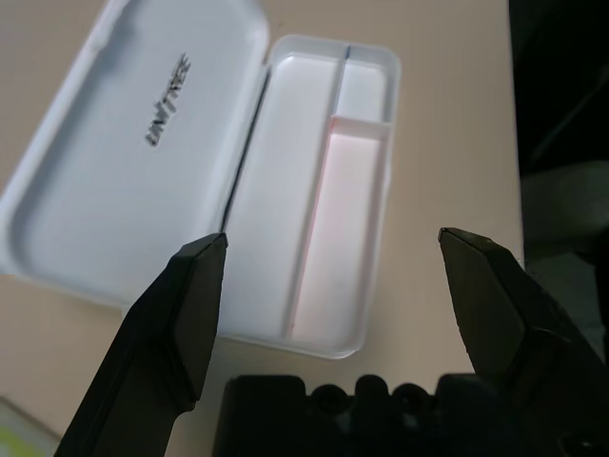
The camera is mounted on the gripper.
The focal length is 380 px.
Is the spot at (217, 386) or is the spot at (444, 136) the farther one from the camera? the spot at (444, 136)
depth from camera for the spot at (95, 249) about 14.1 centimetres
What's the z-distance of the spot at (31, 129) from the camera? about 22.5 centimetres
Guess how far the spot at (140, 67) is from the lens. about 16.1 centimetres
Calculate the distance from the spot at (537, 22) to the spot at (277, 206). about 105.9 centimetres
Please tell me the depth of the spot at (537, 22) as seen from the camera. about 92.9 centimetres
